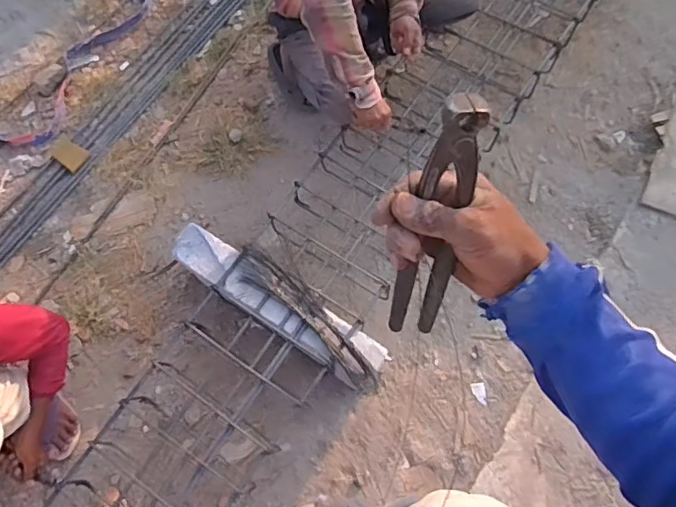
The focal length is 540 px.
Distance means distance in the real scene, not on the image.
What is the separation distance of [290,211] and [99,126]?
675 mm

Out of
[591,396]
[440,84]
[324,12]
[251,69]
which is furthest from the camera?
[251,69]

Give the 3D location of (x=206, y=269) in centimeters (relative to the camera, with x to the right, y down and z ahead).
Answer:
(-32.5, 4.0, 131.5)

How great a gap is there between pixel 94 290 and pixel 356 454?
2.739ft

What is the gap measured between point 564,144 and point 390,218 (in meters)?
1.497

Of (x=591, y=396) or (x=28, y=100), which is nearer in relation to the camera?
(x=591, y=396)

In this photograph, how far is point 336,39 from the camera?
1.186 meters

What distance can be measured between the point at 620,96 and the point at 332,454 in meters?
1.376

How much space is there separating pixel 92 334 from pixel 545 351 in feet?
4.319

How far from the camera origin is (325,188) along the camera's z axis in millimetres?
1465

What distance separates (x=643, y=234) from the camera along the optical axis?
1.551 meters

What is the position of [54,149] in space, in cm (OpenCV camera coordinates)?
(-86.9, -31.8, 160.5)

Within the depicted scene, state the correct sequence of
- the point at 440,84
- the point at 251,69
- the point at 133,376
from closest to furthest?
the point at 133,376 → the point at 440,84 → the point at 251,69

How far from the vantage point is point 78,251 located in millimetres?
1517

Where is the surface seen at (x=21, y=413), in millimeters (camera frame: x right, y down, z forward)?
(-664, 337, 1098)

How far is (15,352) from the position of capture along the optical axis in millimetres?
1016

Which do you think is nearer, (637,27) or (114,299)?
(114,299)

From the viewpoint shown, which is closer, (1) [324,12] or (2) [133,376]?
(1) [324,12]

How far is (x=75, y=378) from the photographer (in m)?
1.382

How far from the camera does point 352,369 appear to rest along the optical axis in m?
1.208

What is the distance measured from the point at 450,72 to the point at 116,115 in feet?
3.356

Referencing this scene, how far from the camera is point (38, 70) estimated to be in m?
1.729

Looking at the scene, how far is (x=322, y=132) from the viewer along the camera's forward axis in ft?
5.472
